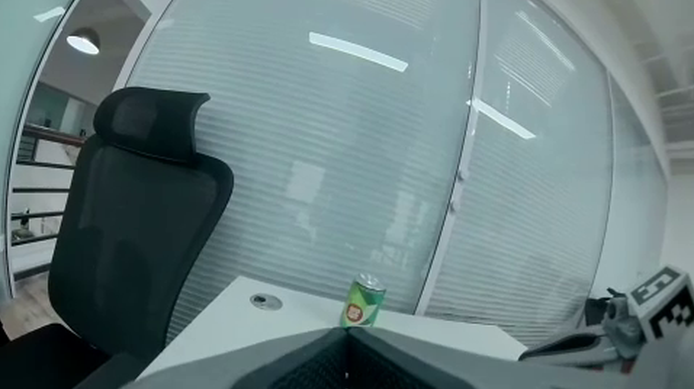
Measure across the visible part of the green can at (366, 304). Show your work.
Physical size: about 6.3 cm
Edge pixels: (346, 298), (379, 309)
Apparent size = sqrt((379 - 346)^2 + (309 - 298)^2) = 35 px
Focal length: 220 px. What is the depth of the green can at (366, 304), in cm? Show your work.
Distance from the camera = focal length * physical size / apparent size = 220 * 6.3 / 35 = 39.6 cm
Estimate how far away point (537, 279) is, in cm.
70.9
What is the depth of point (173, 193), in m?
0.392
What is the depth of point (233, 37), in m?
0.480
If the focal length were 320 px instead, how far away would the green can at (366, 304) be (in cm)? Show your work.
Distance from the camera = focal length * physical size / apparent size = 320 * 6.3 / 35 = 57.6 cm
